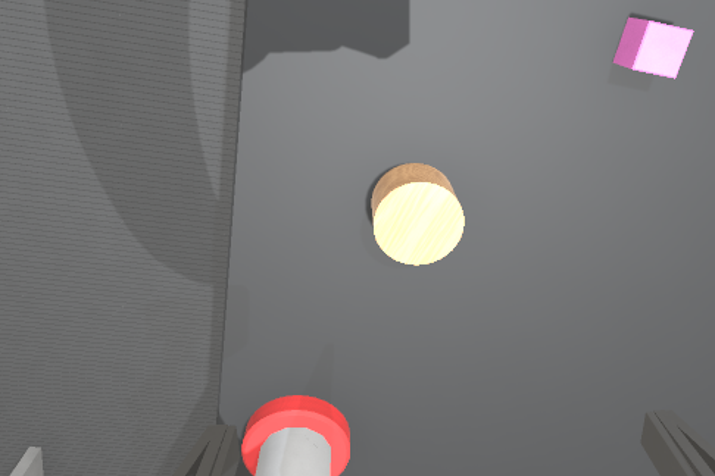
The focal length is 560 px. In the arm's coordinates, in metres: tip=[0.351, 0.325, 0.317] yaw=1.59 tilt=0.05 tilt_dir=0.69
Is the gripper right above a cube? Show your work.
Cube: at (652, 47)
Where the gripper would land: (374, 86)
Gap right in the picture ≈ 0.172 m
Gap up in the picture ≈ 0.026 m
Picture right, in the arm's axes = (cos(yaw), sin(yaw)) = (cos(1.59), sin(1.59)) = (-0.019, 1.000)
Picture up, in the arm's axes = (-sin(yaw), cos(yaw)) = (-1.000, -0.019)
Move = gap right × picture right + gap up × picture up = 0.172 × (-0.019, 1.000) + 0.026 × (-1.000, -0.019) = (-0.029, 0.172) m
Goal = tip + move = (0.351, 0.325) + (-0.029, 0.172) = (0.322, 0.497) m
Length of the move = √((-0.029)² + 0.172²) = 0.174 m
Lined up (within 0.02 m)? 0.174 ≥ 0.02, so no
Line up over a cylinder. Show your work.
Cylinder: at (417, 215)
Where the gripper would land: (374, 86)
Gap right in the picture ≈ 0.024 m
Gap up in the picture ≈ -0.078 m
Picture right, in the arm's axes = (cos(yaw), sin(yaw)) = (cos(1.59), sin(1.59)) = (-0.019, 1.000)
Picture up, in the arm's axes = (-sin(yaw), cos(yaw)) = (-1.000, -0.019)
Move = gap right × picture right + gap up × picture up = 0.024 × (-0.019, 1.000) + (-0.078) × (-1.000, -0.019) = (0.078, 0.025) m
Goal = tip + move = (0.351, 0.325) + (0.078, 0.025) = (0.429, 0.350) m
Length of the move = √(0.078² + 0.025²) = 0.082 m
Lined up to begin with (within 0.02 m)? 0.082 ≥ 0.02, so no
